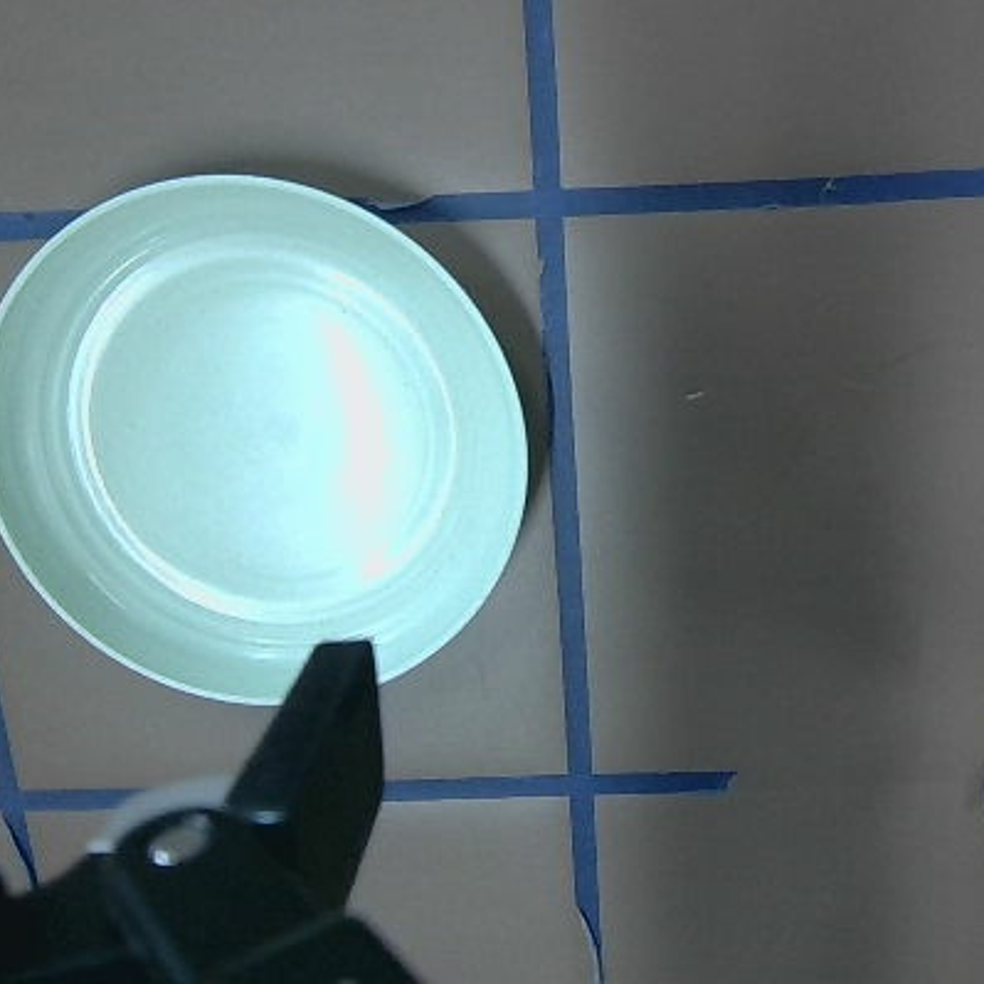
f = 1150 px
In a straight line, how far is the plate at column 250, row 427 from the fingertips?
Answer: 12.2 inches
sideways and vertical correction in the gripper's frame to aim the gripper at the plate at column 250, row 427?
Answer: 6.3 inches left / 1.2 inches down
